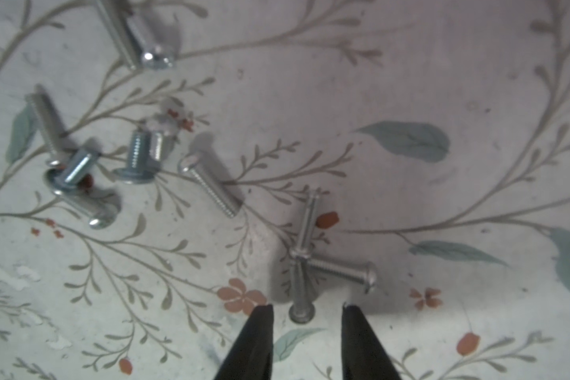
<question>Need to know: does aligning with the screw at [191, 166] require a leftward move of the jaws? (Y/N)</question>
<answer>Y.</answer>
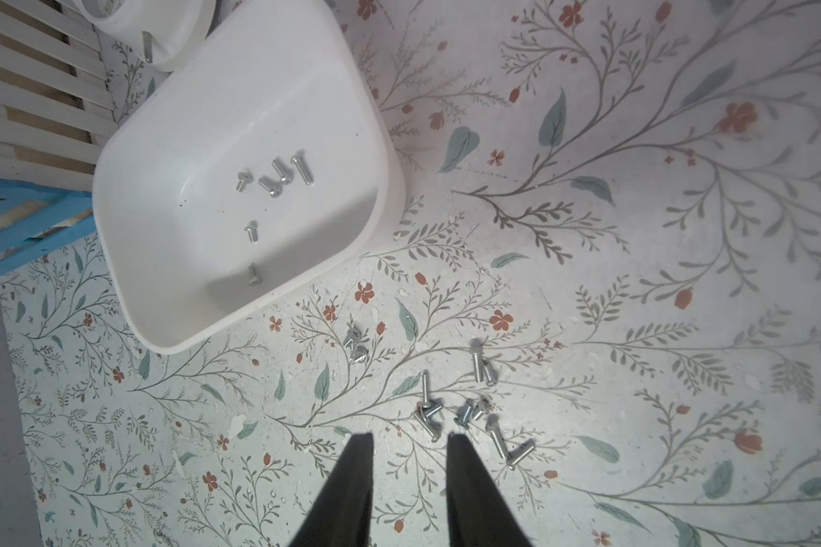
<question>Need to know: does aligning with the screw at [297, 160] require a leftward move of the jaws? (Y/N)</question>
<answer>Y.</answer>
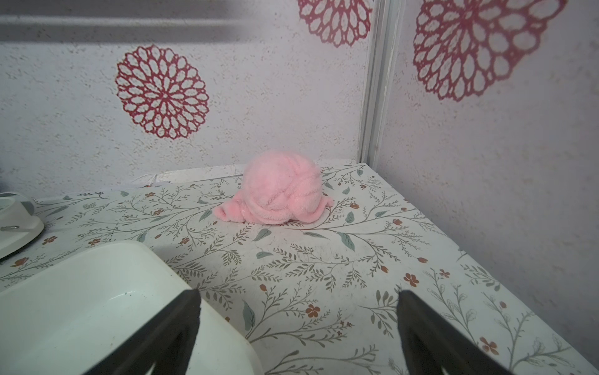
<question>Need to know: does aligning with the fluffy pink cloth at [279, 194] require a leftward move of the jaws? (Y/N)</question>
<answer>Y.</answer>
